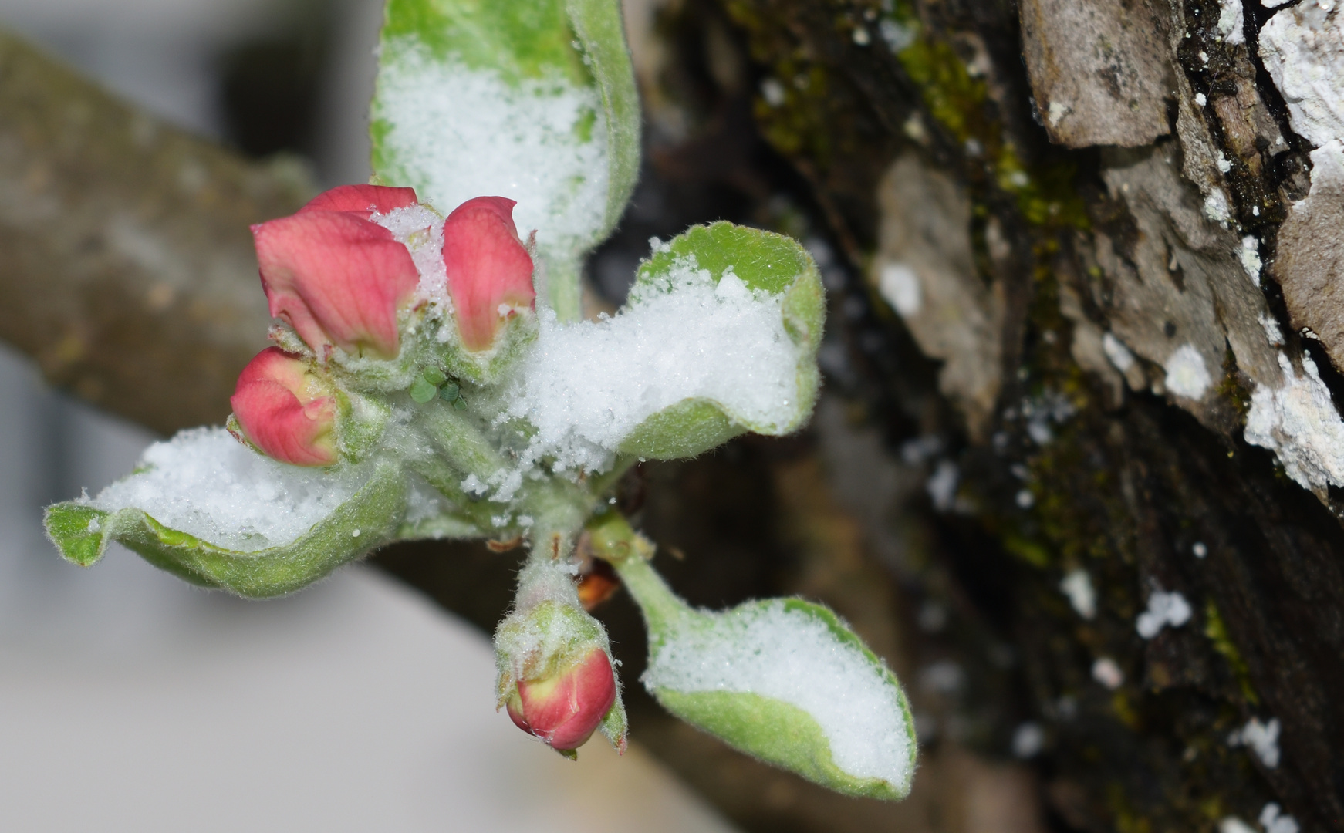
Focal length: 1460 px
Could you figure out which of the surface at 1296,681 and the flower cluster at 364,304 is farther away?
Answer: I'd go with the surface at 1296,681.
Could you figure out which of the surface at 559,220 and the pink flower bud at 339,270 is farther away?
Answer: I'd go with the surface at 559,220.
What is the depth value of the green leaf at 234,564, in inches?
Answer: Its depth is about 4.0 inches.
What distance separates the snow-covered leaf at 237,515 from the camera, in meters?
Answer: Estimated at 0.107 meters.
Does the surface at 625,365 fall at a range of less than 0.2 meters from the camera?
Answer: Yep
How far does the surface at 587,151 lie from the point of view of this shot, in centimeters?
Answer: It's about 12.1 centimeters away.
